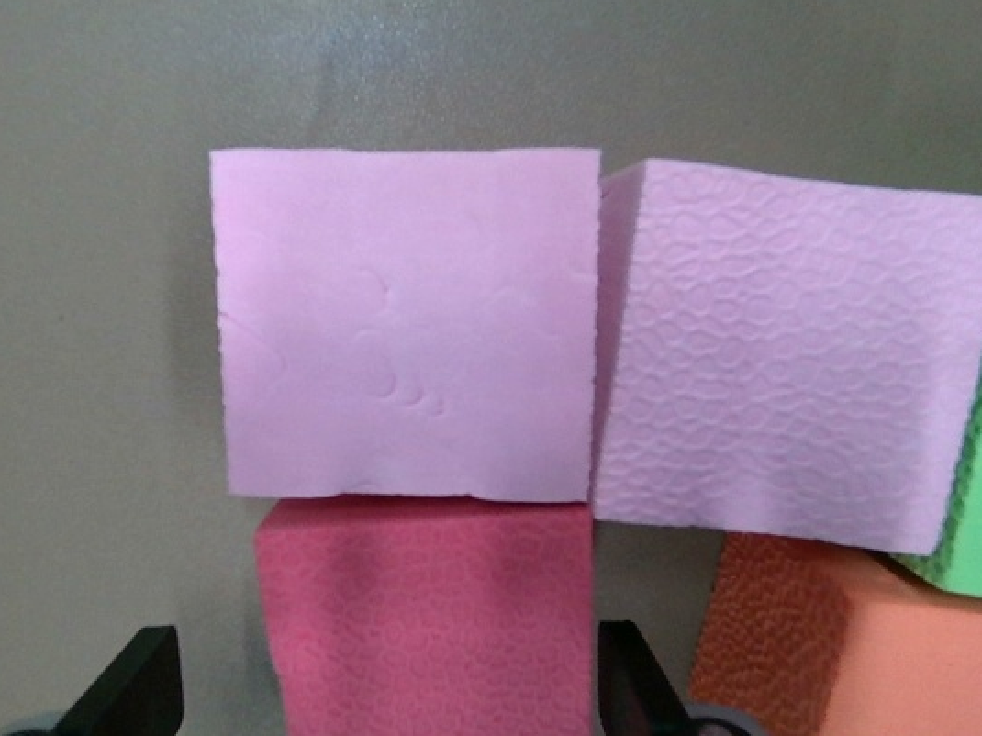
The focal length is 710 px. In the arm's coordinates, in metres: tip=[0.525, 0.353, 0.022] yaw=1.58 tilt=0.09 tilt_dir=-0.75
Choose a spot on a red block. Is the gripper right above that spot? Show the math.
Red block: at (426, 657)
Going straight down, the gripper lands at: (391, 634)
Gap right in the image ≈ 0.010 m
Gap up in the image ≈ 0.015 m (measured in the arm's xy plane; from this camera angle, the point appears below the landing spot)
Image right, in the arm's axes = (cos(yaw), sin(yaw)) = (cos(1.58), sin(1.58)) = (-0.009, 1.000)
Image up, in the arm's axes = (-sin(yaw), cos(yaw)) = (-1.000, -0.009)
Move = gap right × image right + gap up × image up = 0.010 × (-0.009, 1.000) + 0.015 × (-1.000, -0.009) = (-0.015, 0.010) m
Goal = tip + move = (0.525, 0.353) + (-0.015, 0.010) = (0.510, 0.363) m
Distance to move = √((-0.015)² + 0.010²) = 0.018 m
Lined up (within 0.02 m)? 0.018 < 0.02, so yes
